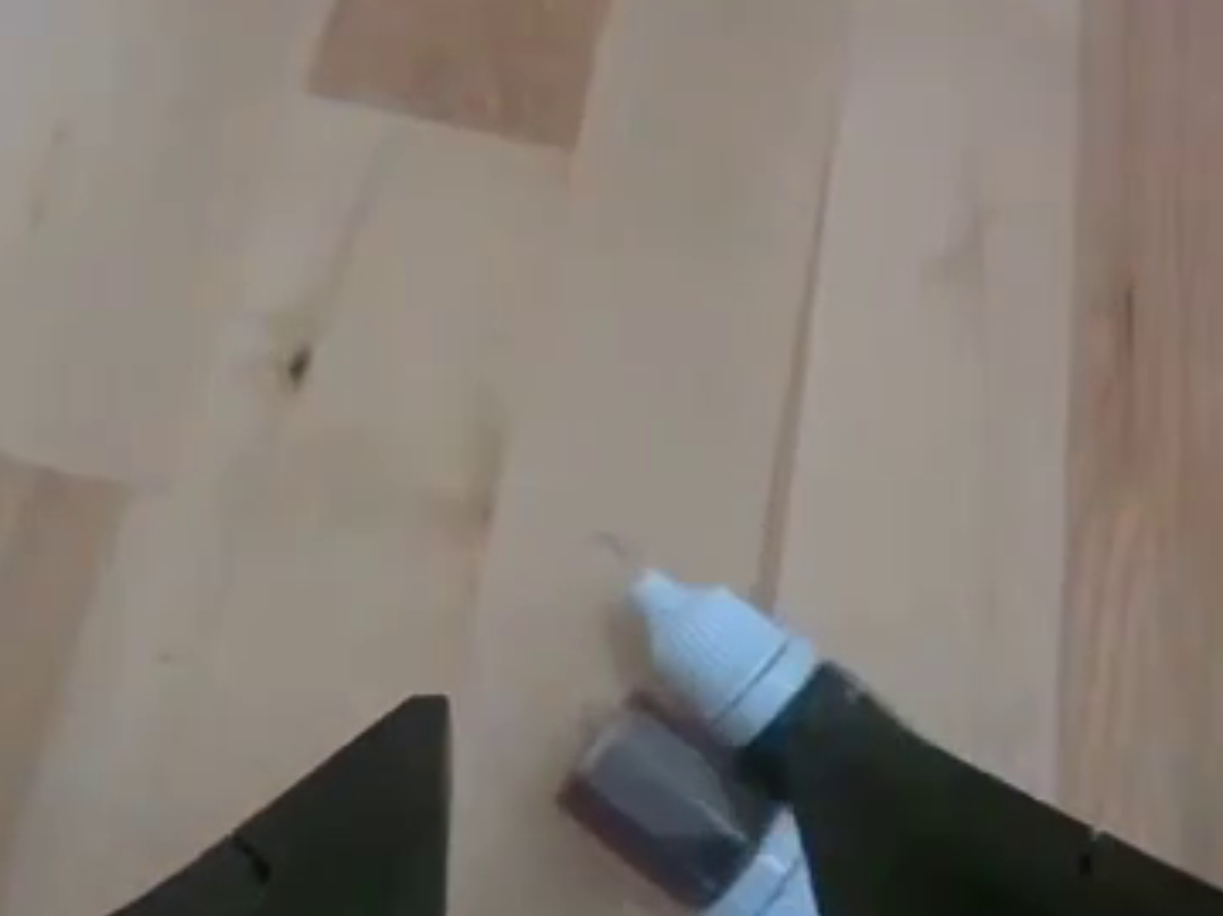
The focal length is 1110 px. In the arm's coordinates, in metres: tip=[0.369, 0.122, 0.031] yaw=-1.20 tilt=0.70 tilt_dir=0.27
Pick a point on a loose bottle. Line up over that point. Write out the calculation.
Loose bottle: pixel (683, 818)
Going straight down, the gripper lands at: (566, 789)
Offset right in the picture ≈ 0.014 m
Offset up in the picture ≈ -0.005 m
Picture right, in the arm's axes = (cos(yaw), sin(yaw)) = (cos(-1.20), sin(-1.20)) = (0.362, -0.932)
Picture up, in the arm's axes = (-sin(yaw), cos(yaw)) = (0.932, 0.362)
Move = offset right * picture right + offset up * picture up = 0.014 * (0.362, -0.932) + (-0.005) * (0.932, 0.362) = (0.000, -0.015) m
Goal = tip + move = (0.369, 0.122) + (0.000, -0.015) = (0.369, 0.107) m
Length of the move = sqrt(0.000^2 + (-0.015)^2) = 0.015 m
Already lined up (within 0.02 m)? 0.015 < 0.02, so yes
